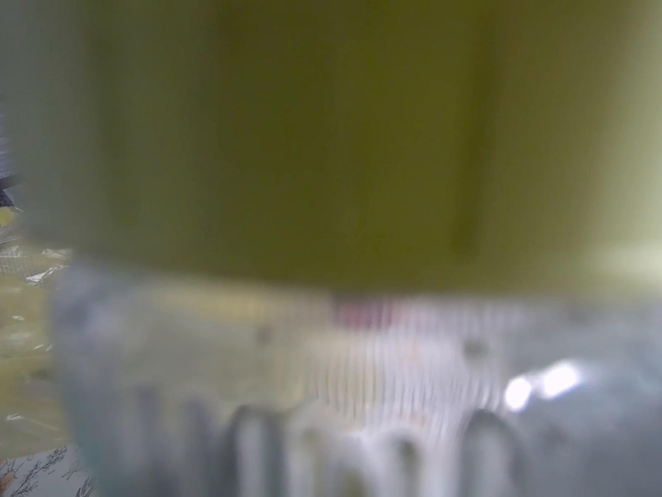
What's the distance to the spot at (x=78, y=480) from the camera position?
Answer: approx. 13.4 inches
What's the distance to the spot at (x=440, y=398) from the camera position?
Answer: approx. 3.5 inches
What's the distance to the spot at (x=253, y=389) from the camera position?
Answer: approx. 3.7 inches
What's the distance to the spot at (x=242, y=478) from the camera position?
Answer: approx. 2.9 inches
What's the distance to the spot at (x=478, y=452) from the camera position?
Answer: approx. 2.6 inches
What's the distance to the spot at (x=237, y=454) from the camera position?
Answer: approx. 2.8 inches
